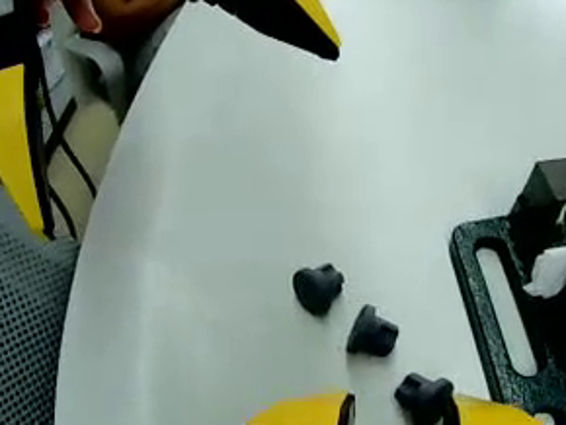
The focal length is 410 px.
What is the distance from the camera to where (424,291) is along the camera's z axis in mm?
148

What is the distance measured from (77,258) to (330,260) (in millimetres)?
150

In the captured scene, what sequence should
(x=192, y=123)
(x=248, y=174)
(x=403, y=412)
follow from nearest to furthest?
(x=403, y=412), (x=248, y=174), (x=192, y=123)

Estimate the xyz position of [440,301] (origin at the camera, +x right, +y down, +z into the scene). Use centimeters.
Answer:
(5.7, 3.4, 14.4)

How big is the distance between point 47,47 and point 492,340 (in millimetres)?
1962

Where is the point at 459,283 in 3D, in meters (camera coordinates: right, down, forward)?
(0.066, 0.028, 0.146)

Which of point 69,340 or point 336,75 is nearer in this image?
point 69,340

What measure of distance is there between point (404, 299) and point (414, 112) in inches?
4.39

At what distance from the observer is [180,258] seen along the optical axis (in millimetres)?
183

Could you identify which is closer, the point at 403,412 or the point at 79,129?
the point at 403,412

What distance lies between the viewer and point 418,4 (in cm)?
29.6

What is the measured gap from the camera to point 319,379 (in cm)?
13.7

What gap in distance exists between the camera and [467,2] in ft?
0.95

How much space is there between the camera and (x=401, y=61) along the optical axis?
9.65 inches

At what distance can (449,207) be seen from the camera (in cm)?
16.9

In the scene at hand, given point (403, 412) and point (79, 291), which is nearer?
point (403, 412)

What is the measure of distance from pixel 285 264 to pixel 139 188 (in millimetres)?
100

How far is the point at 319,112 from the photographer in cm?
22.6

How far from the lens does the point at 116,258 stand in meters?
0.19

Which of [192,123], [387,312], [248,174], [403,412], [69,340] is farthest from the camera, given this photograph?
[192,123]

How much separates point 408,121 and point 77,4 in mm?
179

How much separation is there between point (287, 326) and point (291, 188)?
2.70 inches

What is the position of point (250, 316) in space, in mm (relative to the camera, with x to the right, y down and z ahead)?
(-14, 40, 158)
